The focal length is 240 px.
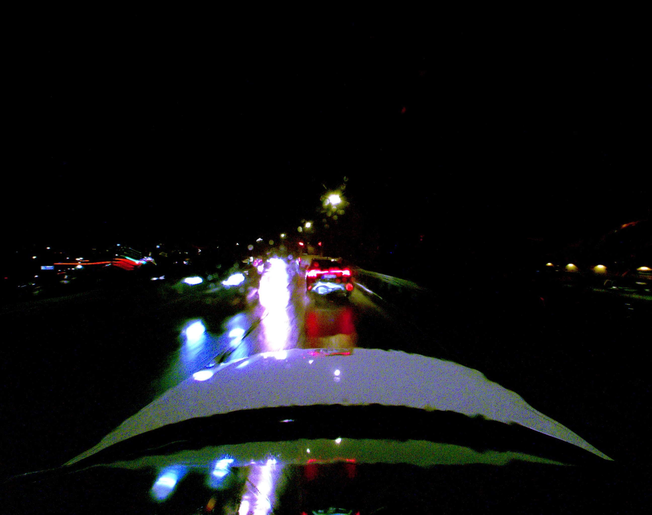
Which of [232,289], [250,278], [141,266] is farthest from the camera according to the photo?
[141,266]

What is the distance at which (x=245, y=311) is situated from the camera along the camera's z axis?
23.7ft

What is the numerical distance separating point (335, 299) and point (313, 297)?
848 millimetres

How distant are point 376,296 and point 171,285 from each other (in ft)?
26.4

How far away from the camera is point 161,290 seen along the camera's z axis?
30.1 ft

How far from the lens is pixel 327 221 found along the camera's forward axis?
43.1 m

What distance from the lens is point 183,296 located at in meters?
9.99

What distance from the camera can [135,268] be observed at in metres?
11.8

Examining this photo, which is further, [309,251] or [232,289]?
[309,251]

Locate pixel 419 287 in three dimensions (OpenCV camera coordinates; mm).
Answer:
(2453, 845, 6749)

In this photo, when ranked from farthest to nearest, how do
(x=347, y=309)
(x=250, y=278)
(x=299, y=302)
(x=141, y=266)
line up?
(x=141, y=266)
(x=250, y=278)
(x=299, y=302)
(x=347, y=309)

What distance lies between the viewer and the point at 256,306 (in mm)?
7736

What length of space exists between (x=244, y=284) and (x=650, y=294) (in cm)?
998

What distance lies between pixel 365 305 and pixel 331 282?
1.54 meters

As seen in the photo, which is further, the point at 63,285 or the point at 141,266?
the point at 141,266

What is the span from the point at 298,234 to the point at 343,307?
174 feet

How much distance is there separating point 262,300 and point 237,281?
124 centimetres

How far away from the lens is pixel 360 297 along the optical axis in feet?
28.5

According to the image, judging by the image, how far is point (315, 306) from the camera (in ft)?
25.8

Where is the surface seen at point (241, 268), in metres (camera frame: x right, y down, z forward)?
(-3.39, 0.47, 9.26)

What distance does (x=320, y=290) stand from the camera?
27.1 ft

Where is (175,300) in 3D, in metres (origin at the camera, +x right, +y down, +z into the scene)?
(-5.65, 1.61, 8.91)

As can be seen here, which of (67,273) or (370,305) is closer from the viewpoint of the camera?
(370,305)
